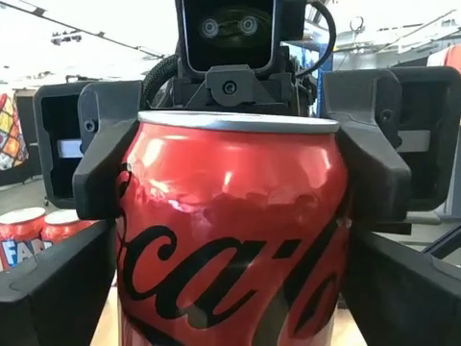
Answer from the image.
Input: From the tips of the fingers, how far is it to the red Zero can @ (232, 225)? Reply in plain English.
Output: Right now, the red Zero can @ (232, 225) is 48 mm from the gripper tips.
